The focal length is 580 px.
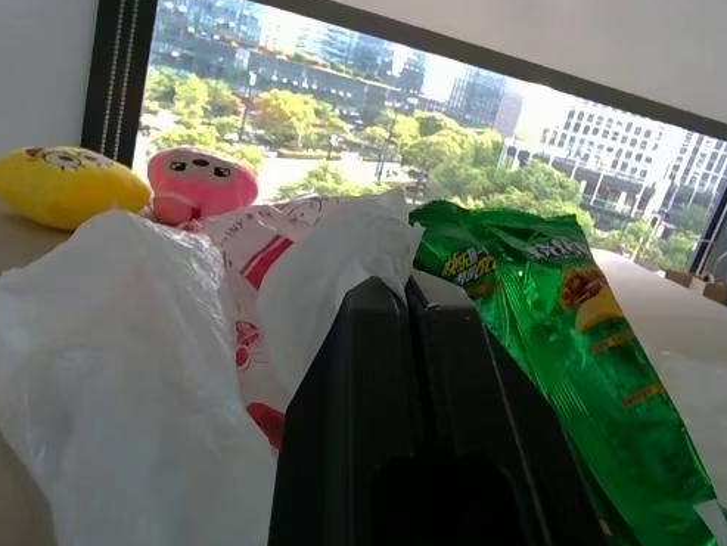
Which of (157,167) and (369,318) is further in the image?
(157,167)

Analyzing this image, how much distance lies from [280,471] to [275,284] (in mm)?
64

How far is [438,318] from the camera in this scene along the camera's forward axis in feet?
0.25

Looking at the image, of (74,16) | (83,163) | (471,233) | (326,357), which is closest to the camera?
(326,357)

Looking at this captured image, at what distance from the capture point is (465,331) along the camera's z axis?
2.96 inches

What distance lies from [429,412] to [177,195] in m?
0.40

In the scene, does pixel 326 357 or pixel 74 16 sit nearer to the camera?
pixel 326 357

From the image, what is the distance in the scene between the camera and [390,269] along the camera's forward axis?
0.335 ft

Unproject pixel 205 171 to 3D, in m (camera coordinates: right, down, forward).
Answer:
(-0.122, -0.078, 0.441)

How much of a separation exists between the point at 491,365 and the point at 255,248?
0.349ft

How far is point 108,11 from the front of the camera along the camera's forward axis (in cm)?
56.7

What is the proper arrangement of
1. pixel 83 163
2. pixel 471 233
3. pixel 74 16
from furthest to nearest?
pixel 74 16, pixel 83 163, pixel 471 233

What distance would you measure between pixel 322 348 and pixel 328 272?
4.1cm

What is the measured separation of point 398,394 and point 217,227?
13.2 centimetres

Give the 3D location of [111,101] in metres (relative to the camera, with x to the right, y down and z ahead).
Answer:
(-0.270, -0.184, 0.605)

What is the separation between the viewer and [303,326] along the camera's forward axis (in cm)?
11.3

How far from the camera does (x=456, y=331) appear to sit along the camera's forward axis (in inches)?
2.94

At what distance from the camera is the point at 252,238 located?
0.557 ft

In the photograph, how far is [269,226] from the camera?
6.65 inches

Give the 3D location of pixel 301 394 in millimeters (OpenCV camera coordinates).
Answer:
(-8, 15, 71)

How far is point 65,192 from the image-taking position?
0.35 m

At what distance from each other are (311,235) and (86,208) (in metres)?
0.29

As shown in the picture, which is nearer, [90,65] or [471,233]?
[471,233]
